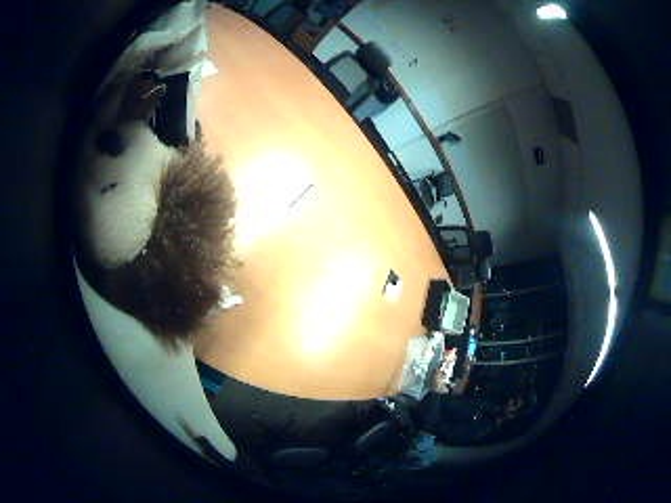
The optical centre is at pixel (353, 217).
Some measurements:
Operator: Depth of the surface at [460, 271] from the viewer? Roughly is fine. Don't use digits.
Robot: Two hundred thirty-three centimetres
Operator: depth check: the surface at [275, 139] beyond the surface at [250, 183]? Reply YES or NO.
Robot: YES
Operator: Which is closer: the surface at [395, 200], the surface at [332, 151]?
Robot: The surface at [332, 151]
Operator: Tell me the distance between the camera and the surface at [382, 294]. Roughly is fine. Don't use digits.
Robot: Eighty centimetres
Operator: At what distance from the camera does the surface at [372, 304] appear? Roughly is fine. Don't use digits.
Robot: Seventy-three centimetres
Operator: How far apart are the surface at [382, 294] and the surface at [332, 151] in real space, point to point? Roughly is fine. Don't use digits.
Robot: Eighty-three centimetres
